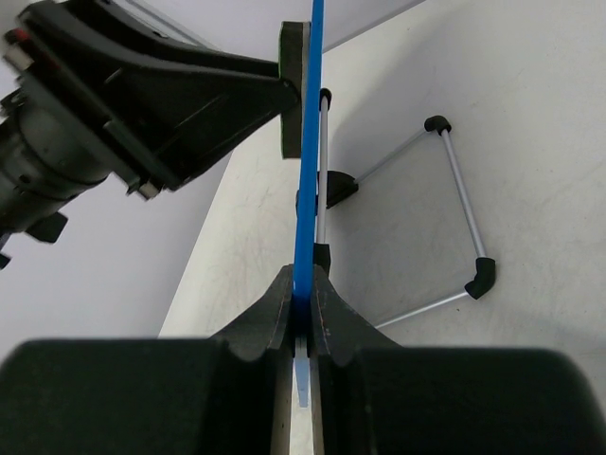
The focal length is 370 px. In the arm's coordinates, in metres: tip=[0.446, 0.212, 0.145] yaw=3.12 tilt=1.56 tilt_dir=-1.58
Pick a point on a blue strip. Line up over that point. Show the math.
Blue strip: pixel (306, 222)
Spot straight below the gripper: (482, 347)
Error right in the image ~ 0.027 m (measured parallel to the ground, though from here the point appears left of the landing spot)
Error up in the image ~ 0.002 m
Image right, in the arm's axes = (cos(yaw), sin(yaw)) = (cos(3.12), sin(3.12)) = (-1.000, 0.022)
Image up, in the arm's axes = (-sin(yaw), cos(yaw)) = (-0.022, -1.000)
Move = error right * image right + error up * image up = 0.027 * (-1.000, 0.022) + 0.002 * (-0.022, -1.000) = (-0.027, -0.001) m
New position = tip + move = (0.446, 0.212) + (-0.027, -0.001) = (0.419, 0.211) m
Length of the move = sqrt((-0.027)**2 + (-0.001)**2) = 0.027 m
Lined up before the move (within 0.02 m)? 0.027 >= 0.02, so no
